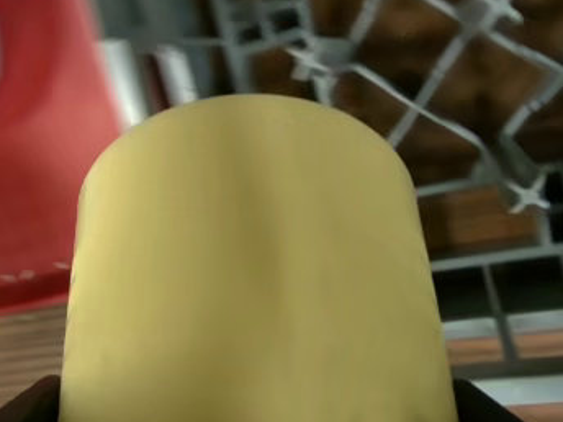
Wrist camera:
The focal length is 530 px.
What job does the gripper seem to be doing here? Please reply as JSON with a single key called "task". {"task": "holding or moving a yellow object near a grey wire-like rack"}
how far is the point at (x=447, y=365) from the spot located at (x=254, y=293) in real life 36 millimeters
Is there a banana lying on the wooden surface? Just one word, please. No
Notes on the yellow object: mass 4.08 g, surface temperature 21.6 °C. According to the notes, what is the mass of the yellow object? 4.08 g
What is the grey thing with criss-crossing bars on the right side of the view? a grey lattice rack or basket
Seen from the camera, which is farther off, the point at (x=131, y=74) or the point at (x=496, y=148)? The point at (x=496, y=148)
Give me the range from the camera to the point at (x=328, y=363). 70 millimeters
